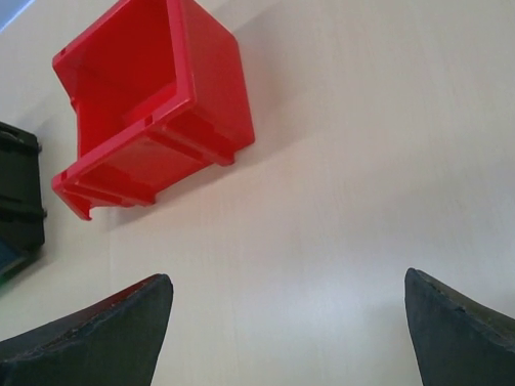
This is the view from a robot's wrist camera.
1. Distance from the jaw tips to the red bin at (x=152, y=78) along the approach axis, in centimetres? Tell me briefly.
That'd be 24.9 centimetres.
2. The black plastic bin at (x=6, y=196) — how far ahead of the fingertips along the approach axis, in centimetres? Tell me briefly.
About 20.7 centimetres.
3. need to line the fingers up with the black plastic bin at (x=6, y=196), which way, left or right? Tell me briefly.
Looks like left.
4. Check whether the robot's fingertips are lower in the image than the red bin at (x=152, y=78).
Yes.
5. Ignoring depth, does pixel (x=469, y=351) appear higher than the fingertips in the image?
No.
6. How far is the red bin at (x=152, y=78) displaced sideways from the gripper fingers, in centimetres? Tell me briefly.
About 12.5 centimetres left.
